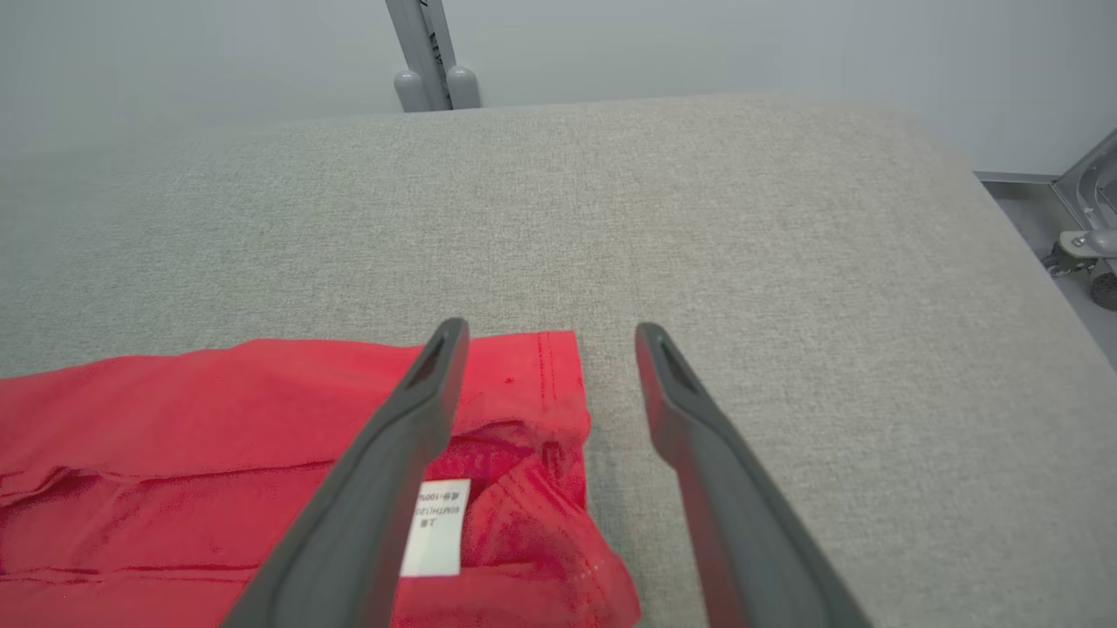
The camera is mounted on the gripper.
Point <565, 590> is 3.0 cm above the table.
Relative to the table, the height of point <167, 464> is 2.0 cm.
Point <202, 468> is 1.9 cm above the table.
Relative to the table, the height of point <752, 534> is 11.6 cm.
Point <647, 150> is 0.0 cm above the table.
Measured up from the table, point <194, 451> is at 2.1 cm.
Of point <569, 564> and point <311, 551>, point <311, 551> is higher.
